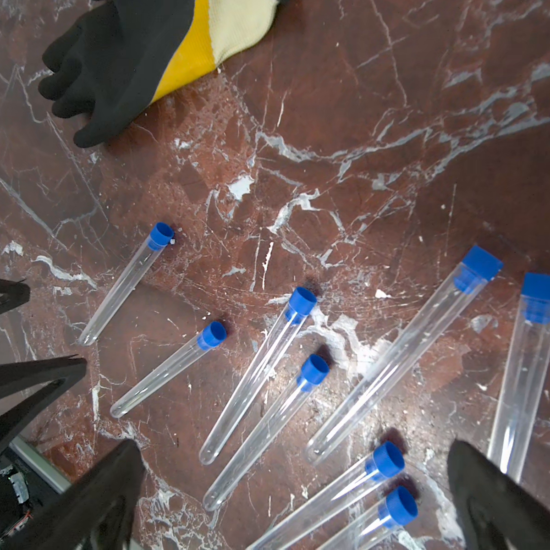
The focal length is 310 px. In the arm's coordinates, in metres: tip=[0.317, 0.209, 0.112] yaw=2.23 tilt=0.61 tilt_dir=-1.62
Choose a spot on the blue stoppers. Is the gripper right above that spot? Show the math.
Blue stoppers: at (302, 300)
Where the gripper would land: (374, 353)
Gap right in the picture ≈ -0.041 m
Gap up in the picture ≈ 0.028 m
Picture right, in the arm's axes = (cos(yaw), sin(yaw)) = (cos(2.23), sin(2.23)) = (-0.612, 0.790)
Picture up, in the arm's axes = (-sin(yaw), cos(yaw)) = (-0.790, -0.612)
Move = gap right * picture right + gap up * picture up = -0.041 * (-0.612, 0.790) + 0.028 * (-0.790, -0.612) = (0.003, -0.050) m
Target = tip + move = (0.317, 0.209) + (0.003, -0.050) = (0.320, 0.159) m
Length of the move = sqrt(0.003^2 + (-0.050)^2) = 0.050 m
Lined up (within 0.02 m)? 0.050 >= 0.02, so no
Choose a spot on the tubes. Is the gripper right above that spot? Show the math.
Tubes: at (255, 381)
Where the gripper would land: (374, 353)
Gap right in the picture ≈ -0.084 m
Gap up in the picture ≈ -0.031 m
Picture right, in the arm's axes = (cos(yaw), sin(yaw)) = (cos(2.23), sin(2.23)) = (-0.612, 0.790)
Picture up, in the arm's axes = (-sin(yaw), cos(yaw)) = (-0.790, -0.612)
Move = gap right * picture right + gap up * picture up = -0.084 * (-0.612, 0.790) + (-0.031) * (-0.790, -0.612) = (0.076, -0.047) m
Target = tip + move = (0.317, 0.209) + (0.076, -0.047) = (0.393, 0.162) m
Length of the move = sqrt(0.076^2 + (-0.047)^2) = 0.089 m
Lined up (within 0.02 m)? 0.089 >= 0.02, so no
